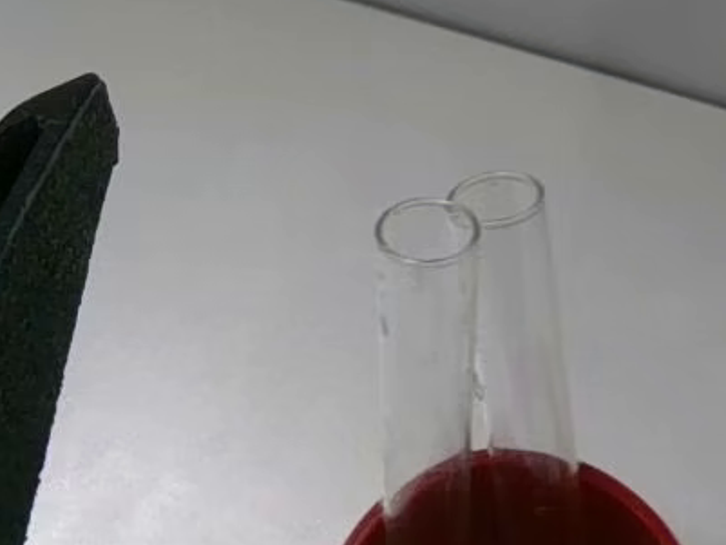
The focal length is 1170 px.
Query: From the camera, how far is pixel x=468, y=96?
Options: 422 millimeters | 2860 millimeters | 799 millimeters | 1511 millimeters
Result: 422 millimeters
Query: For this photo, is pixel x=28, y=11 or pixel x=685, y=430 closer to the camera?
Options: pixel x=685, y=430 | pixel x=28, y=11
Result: pixel x=685, y=430
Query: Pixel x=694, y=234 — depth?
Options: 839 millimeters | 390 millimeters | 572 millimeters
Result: 390 millimeters
